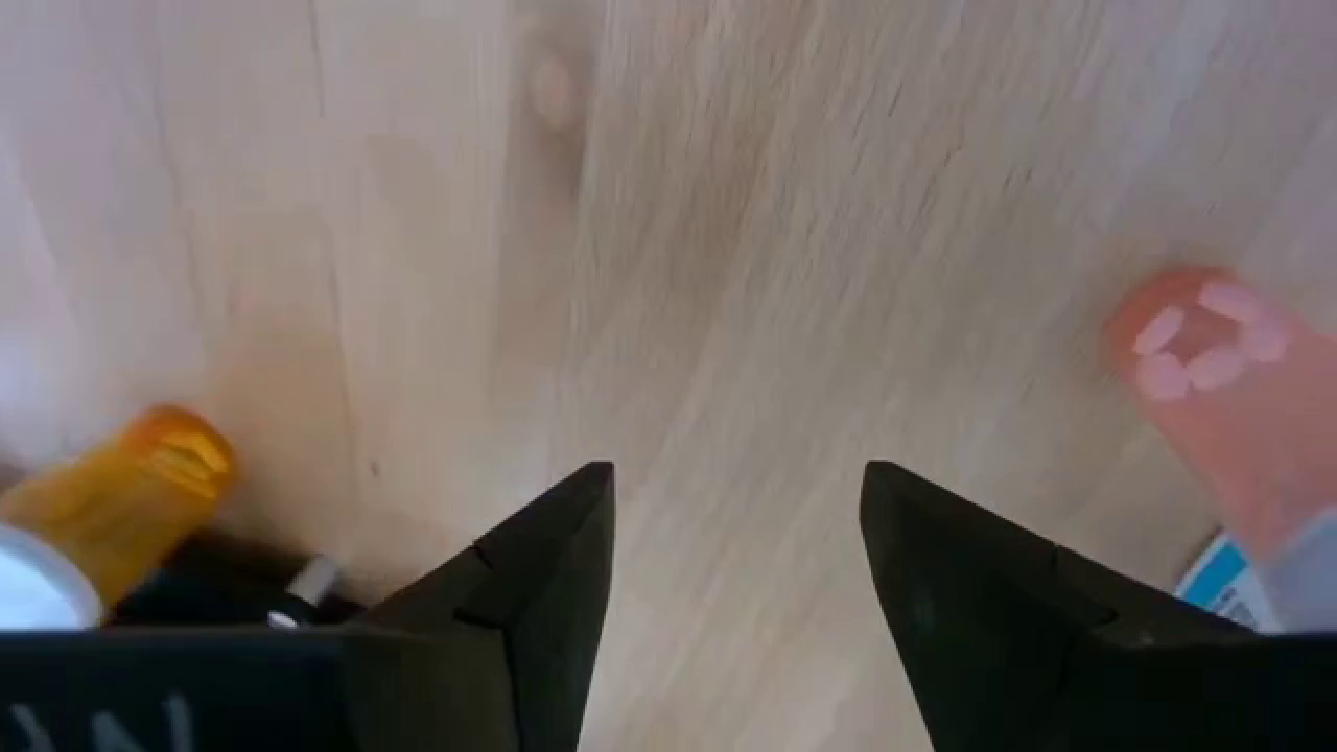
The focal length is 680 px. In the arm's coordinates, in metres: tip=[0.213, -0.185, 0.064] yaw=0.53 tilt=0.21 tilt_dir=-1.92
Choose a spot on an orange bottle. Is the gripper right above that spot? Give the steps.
Orange bottle: at (105, 512)
Spot straight below the gripper: (750, 403)
Error right in the image ≈ -0.189 m
Error up in the image ≈ -0.057 m
Image right, in the arm's axes = (cos(yaw), sin(yaw)) = (cos(0.53), sin(0.53)) = (0.863, 0.506)
Image up, in the arm's axes = (-sin(yaw), cos(yaw)) = (-0.506, 0.863)
Move = error right * image right + error up * image up = -0.189 * (0.863, 0.506) + (-0.057) * (-0.506, 0.863) = (-0.134, -0.145) m
New position = tip + move = (0.213, -0.185) + (-0.134, -0.145) = (0.079, -0.330) m
Length of the move = sqrt((-0.134)^2 + (-0.145)^2) = 0.197 m
Lined up (within 0.02 m)? 0.197 >= 0.02, so no
